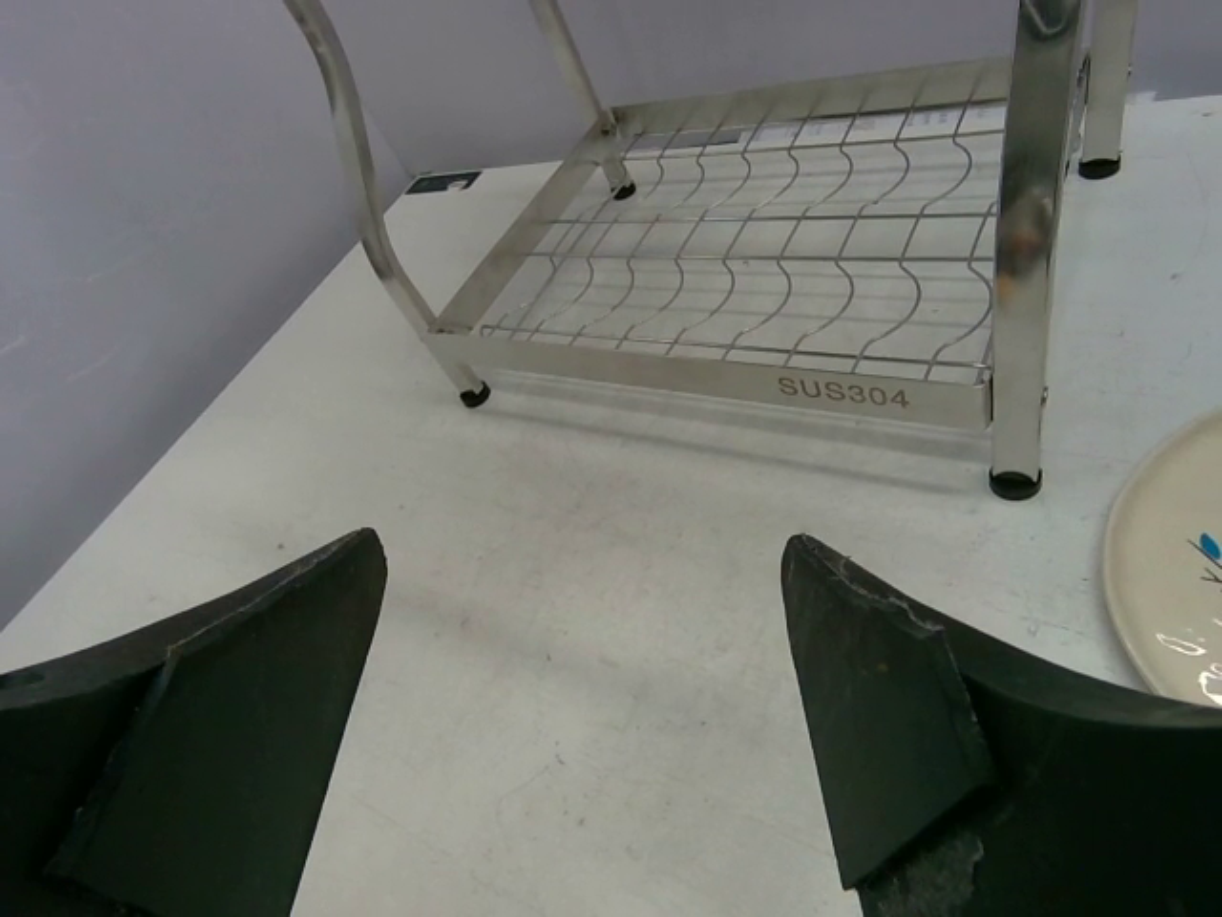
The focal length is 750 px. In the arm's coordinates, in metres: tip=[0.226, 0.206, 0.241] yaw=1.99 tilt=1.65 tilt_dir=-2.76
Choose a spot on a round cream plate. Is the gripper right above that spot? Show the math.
Round cream plate: at (1169, 575)
Where the gripper would land: (809, 868)
Gap right in the image ≈ 0.170 m
Gap up in the image ≈ 0.091 m
Image right, in the arm's axes = (cos(yaw), sin(yaw)) = (cos(1.99), sin(1.99)) = (-0.407, 0.913)
Image up, in the arm's axes = (-sin(yaw), cos(yaw)) = (-0.913, -0.407)
Move = gap right × image right + gap up × image up = 0.170 × (-0.407, 0.913) + 0.091 × (-0.913, -0.407) = (-0.152, 0.118) m
New position = tip + move = (0.226, 0.206) + (-0.152, 0.118) = (0.074, 0.324) m
Distance to move = √((-0.152)² + 0.118²) = 0.192 m
Lined up (within 0.02 m)? 0.192 ≥ 0.02, so no
